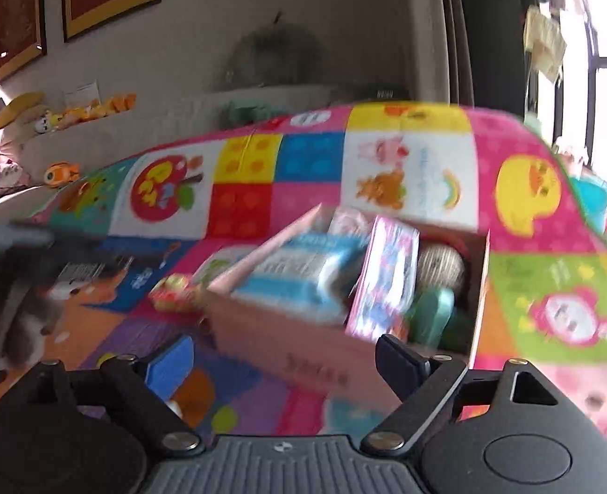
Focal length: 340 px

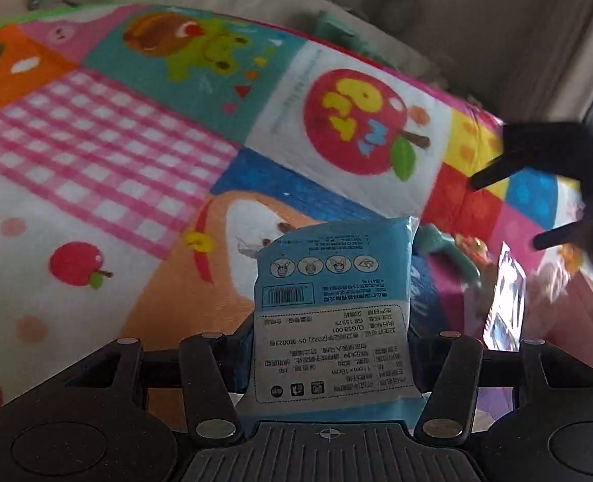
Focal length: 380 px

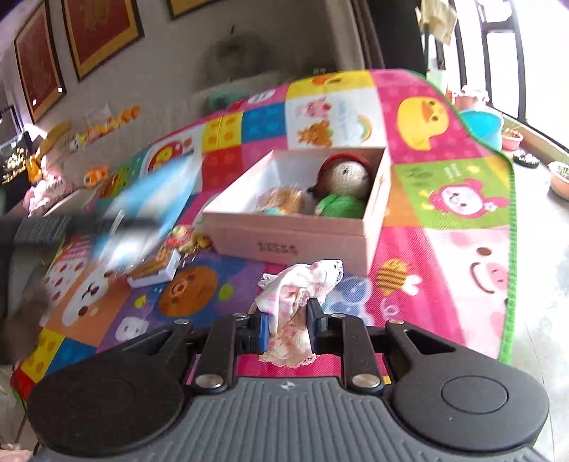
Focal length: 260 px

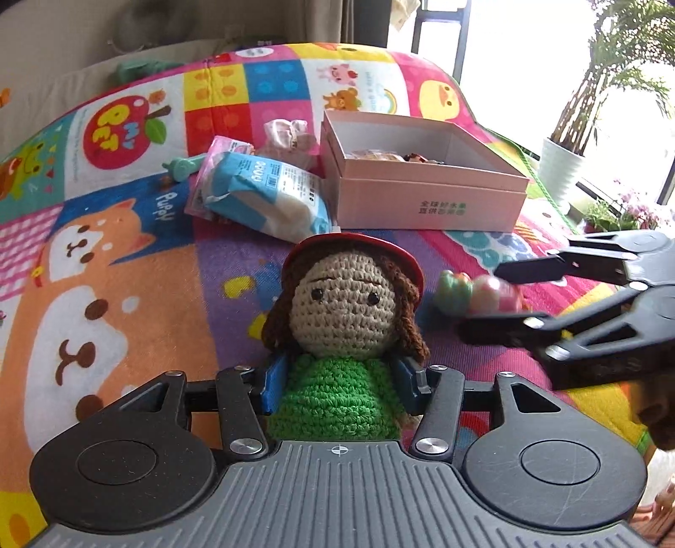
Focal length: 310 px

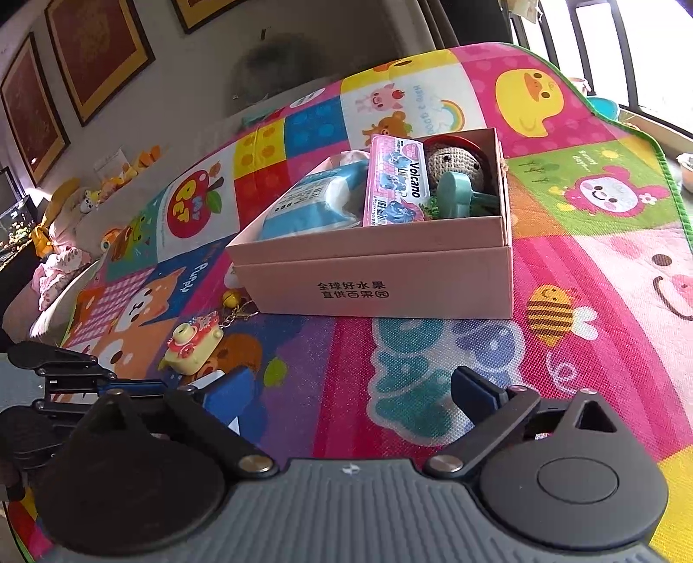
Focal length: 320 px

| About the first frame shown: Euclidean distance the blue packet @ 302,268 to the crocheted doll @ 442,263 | 4.8 inches |
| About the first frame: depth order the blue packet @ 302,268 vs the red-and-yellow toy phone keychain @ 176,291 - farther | The red-and-yellow toy phone keychain |
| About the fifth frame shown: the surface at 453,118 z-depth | 15.5 inches |
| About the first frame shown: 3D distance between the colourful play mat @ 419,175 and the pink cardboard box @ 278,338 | 13.3 inches |
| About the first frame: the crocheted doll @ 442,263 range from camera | 11.0 inches |
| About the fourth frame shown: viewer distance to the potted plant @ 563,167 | 52.3 inches |
